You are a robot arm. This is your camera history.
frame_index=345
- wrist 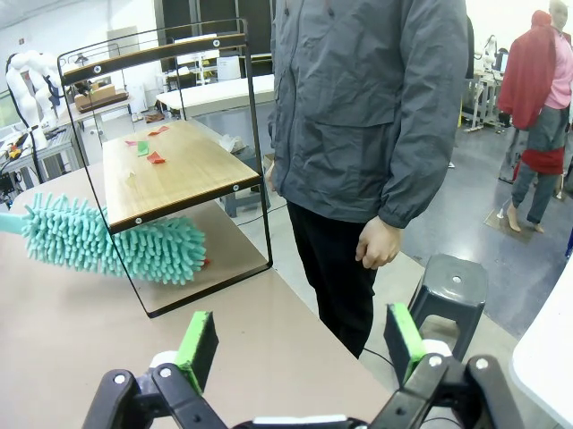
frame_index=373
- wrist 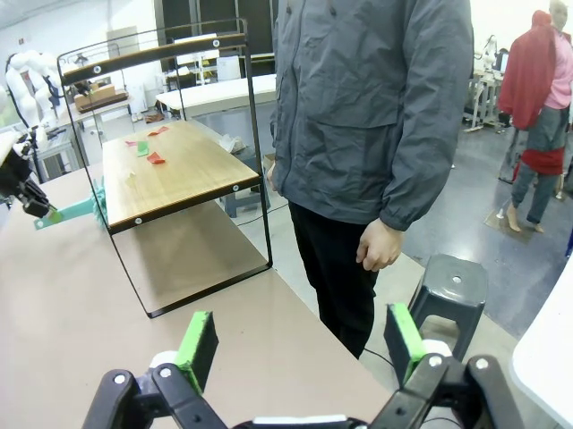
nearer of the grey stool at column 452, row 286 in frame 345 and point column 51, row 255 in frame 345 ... point column 51, row 255 in frame 345
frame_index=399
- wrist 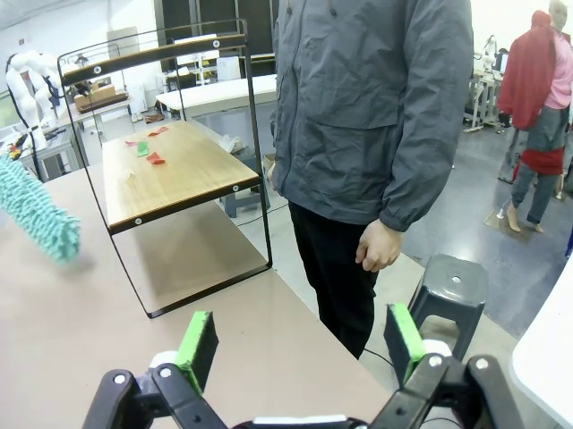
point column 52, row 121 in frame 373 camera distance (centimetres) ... 215.6
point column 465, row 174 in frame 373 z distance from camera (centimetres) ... 263.2
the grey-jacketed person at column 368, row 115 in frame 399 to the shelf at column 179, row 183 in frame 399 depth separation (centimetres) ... 10.3
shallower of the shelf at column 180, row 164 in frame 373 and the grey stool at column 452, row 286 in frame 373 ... shelf
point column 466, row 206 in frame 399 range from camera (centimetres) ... 216.1
